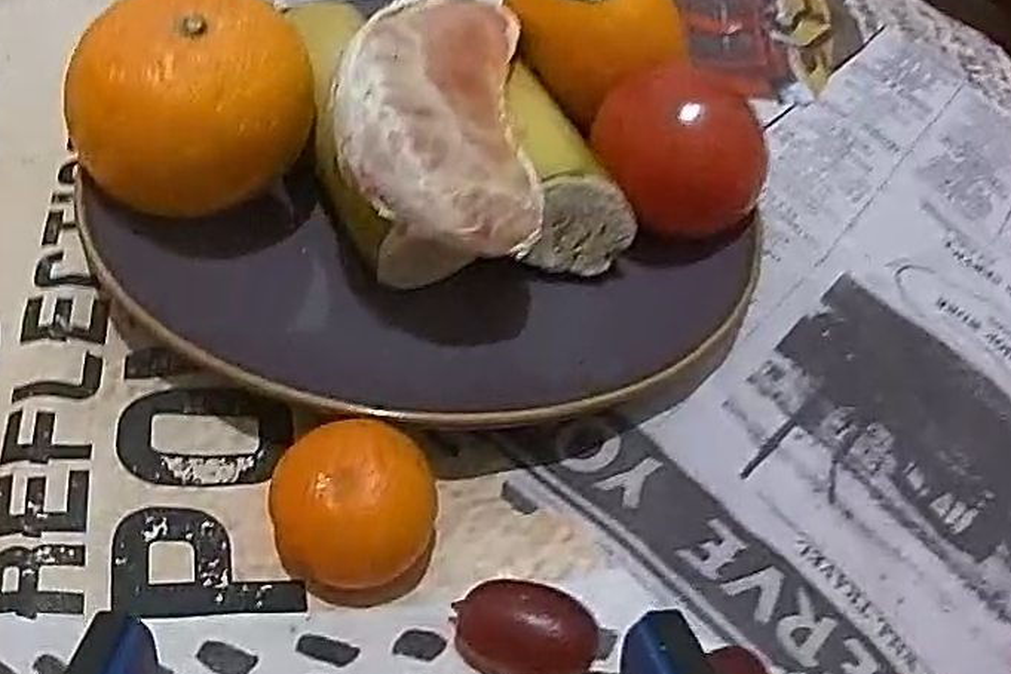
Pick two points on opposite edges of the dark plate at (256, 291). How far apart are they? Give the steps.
Actual span ~ 15.6 cm
Edge pixels: (92, 264), (722, 339)
Span in the image = sqrt((722 - 92)**2 + (339 - 264)**2) = 634 px
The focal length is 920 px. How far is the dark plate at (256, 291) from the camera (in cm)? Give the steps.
Distance = focal length * actual span / span in the image = 920 * 15.6 / 634 = 22.6 cm
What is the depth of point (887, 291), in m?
0.261
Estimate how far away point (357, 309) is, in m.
0.234
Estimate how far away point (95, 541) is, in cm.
19.0
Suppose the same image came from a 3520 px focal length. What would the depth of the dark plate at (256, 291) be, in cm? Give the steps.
Distance = focal length * actual span / span in the image = 3520 * 15.6 / 634 = 86.6 cm
